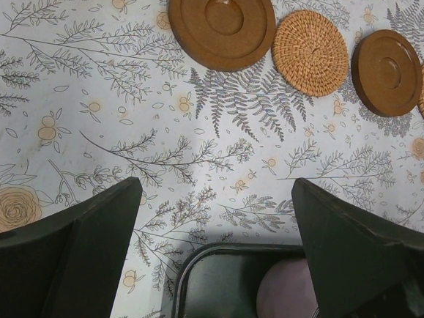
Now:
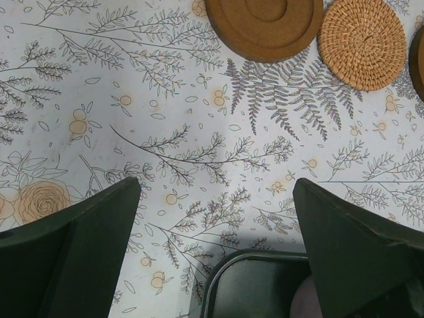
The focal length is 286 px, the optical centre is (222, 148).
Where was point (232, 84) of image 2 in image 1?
[196, 91]
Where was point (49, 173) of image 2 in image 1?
[17, 179]
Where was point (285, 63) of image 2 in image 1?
[244, 72]
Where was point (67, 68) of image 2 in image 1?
[34, 76]
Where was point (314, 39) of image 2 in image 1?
[269, 51]
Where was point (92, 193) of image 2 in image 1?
[62, 196]
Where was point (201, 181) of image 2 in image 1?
[169, 182]
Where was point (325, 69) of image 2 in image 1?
[279, 78]
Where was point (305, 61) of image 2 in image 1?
[261, 70]
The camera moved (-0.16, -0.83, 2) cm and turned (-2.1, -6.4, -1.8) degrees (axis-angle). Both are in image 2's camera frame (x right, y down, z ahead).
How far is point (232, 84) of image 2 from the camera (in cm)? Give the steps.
Same point in image 1: (196, 91)
Lens distortion: small
Without the rotation = (196, 91) rotated by (2.1, 6.4, 1.8) degrees = (230, 80)
Parallax in y = 80 - 84 = -4 px, too small to triangulate
Depth by eye ~ 25.2 cm
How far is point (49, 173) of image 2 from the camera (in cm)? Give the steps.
Same point in image 1: (17, 179)
Lens distortion: small
Without the rotation = (17, 179) rotated by (2.1, 6.4, 1.8) degrees = (62, 161)
Parallax in x = 62 - 49 = 13 px
Pixels from centre = 62 - 222 = -160 px
Depth = (focal length * move right - pixels from centre * move ahead) / parallax = (286 * (-0.16) - (-160) * 2) / 13 = (-45.76 - (-320)) / 13 = 274.24 / 13 = 21.1 cm
